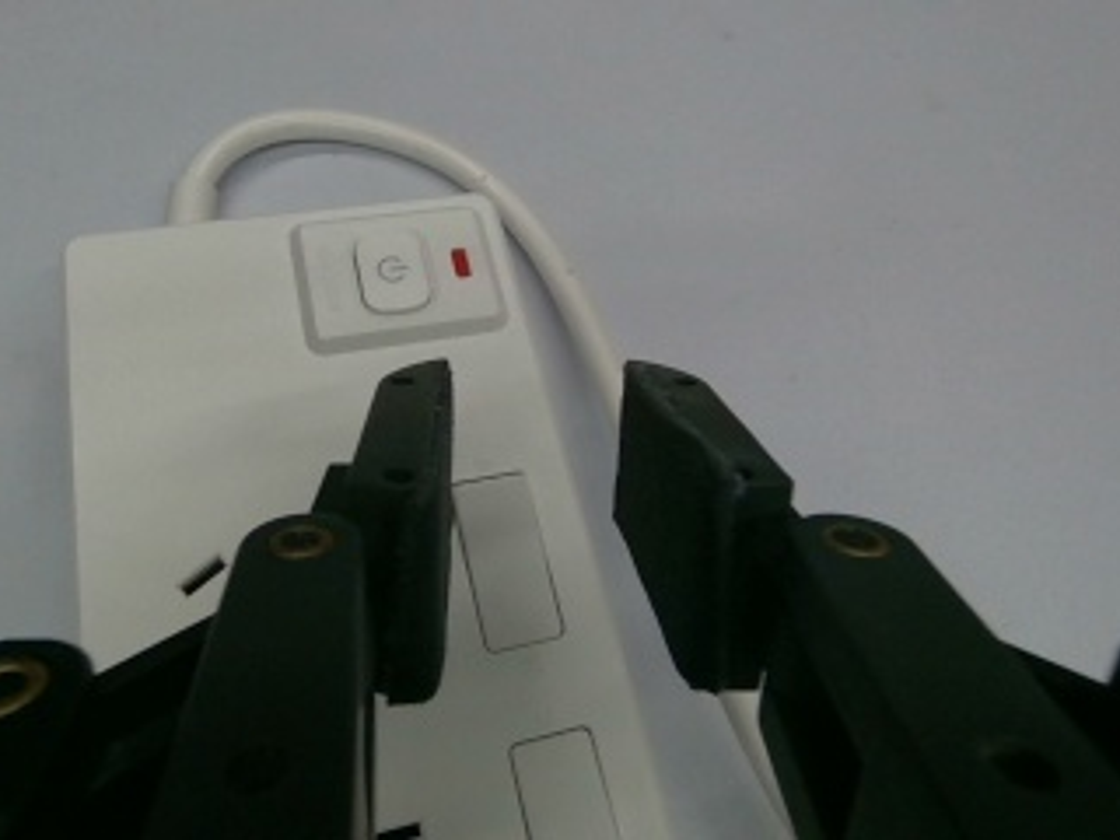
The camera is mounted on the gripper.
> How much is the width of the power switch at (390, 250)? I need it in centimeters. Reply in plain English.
1.3 cm or so.
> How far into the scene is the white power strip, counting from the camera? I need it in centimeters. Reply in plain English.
Depth: 14.1 cm.
